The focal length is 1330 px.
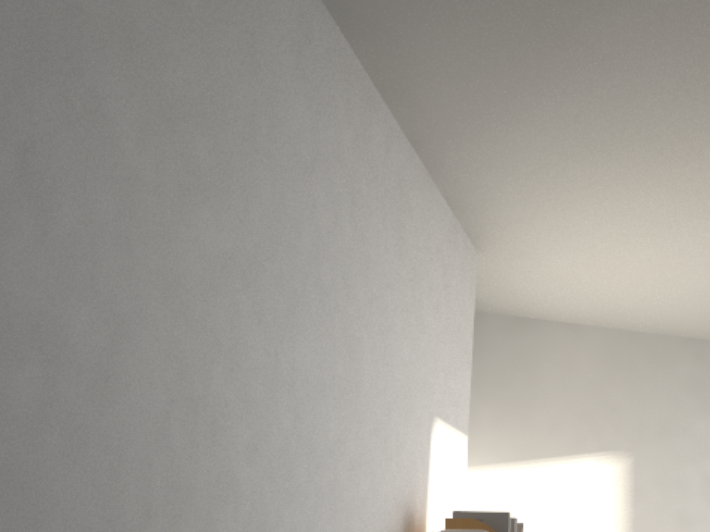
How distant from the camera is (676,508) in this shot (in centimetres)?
655

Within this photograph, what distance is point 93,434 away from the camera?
2.69 metres

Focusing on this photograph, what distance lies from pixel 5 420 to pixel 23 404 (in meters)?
0.06

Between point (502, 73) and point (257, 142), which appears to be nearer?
point (257, 142)

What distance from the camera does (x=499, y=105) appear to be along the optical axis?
4.65m

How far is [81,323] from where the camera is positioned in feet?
8.77

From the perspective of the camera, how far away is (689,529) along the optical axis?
6.53 m

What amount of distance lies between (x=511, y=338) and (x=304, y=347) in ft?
9.97

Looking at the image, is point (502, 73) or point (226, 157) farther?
point (502, 73)

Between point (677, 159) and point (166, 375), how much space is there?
2.59m

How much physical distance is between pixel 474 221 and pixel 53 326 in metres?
3.27

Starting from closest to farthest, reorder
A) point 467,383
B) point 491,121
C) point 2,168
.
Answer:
point 2,168, point 491,121, point 467,383

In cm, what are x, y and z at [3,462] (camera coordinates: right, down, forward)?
(-62, 35, 239)

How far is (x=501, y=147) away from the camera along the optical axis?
16.3ft

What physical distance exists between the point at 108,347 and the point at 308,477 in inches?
47.4

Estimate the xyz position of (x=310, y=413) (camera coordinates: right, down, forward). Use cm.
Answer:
(-13, 43, 386)

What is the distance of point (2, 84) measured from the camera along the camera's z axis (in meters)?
2.47

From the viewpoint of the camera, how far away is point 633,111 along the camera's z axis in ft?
15.1

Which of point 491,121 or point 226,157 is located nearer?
point 226,157

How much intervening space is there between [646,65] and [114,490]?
239 cm

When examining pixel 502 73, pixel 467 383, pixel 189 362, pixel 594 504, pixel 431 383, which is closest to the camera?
pixel 189 362

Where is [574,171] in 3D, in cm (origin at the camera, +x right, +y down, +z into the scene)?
(84, -36, 509)

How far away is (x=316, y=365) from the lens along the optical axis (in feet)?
12.9
